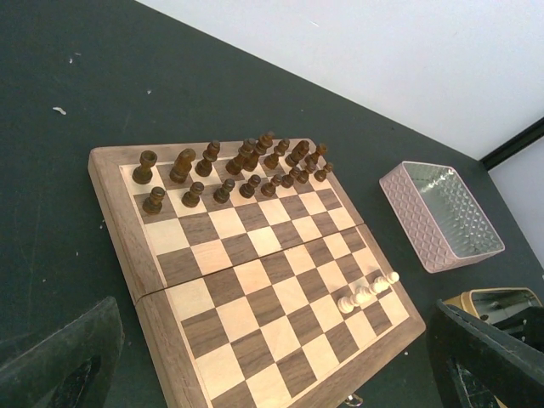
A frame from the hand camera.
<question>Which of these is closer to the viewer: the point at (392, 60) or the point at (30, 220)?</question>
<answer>the point at (30, 220)</answer>
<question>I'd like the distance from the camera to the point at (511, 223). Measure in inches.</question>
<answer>~29.8 inches</answer>
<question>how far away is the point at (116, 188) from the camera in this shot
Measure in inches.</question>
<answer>~11.2 inches</answer>
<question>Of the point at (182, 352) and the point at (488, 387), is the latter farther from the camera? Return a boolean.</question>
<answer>false</answer>
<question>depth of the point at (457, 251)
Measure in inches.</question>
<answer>~22.2 inches</answer>
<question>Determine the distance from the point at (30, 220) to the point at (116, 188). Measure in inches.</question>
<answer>~2.7 inches</answer>
